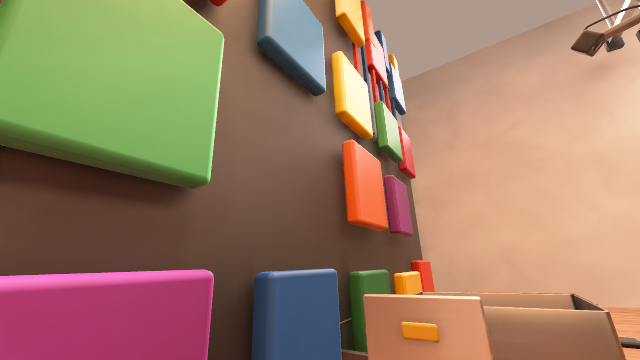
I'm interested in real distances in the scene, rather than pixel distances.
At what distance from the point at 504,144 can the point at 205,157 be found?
7.178ft

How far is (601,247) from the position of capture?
152.7cm

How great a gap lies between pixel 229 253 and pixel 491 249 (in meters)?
1.958

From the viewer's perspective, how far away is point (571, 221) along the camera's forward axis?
1625mm

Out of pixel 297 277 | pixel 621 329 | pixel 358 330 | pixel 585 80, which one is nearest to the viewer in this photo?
pixel 297 277

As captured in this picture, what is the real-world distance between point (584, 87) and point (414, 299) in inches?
92.01

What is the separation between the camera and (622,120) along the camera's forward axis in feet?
5.278

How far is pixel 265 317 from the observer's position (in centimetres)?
40.9

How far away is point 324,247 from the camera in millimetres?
677

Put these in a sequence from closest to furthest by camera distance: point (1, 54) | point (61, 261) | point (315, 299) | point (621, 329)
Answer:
point (1, 54) < point (61, 261) < point (315, 299) < point (621, 329)

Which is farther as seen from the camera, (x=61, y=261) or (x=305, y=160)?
(x=305, y=160)

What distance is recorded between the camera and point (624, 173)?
154.8 centimetres

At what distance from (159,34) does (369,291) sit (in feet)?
2.380

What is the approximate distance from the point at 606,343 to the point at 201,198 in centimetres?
68.0

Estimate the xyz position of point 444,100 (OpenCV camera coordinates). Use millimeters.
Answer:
(1075, -686, 2253)

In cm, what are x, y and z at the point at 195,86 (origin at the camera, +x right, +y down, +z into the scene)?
(-18.3, -13.7, 38.3)

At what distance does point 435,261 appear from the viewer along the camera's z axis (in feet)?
6.524

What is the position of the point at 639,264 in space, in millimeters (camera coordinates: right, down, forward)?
(1753, 464, 1432)

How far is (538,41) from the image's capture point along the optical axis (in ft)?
6.452

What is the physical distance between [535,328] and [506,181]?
1.711 meters

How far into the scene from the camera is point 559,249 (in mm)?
1624

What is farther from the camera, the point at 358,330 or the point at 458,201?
the point at 458,201

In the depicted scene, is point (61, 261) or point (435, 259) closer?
point (61, 261)
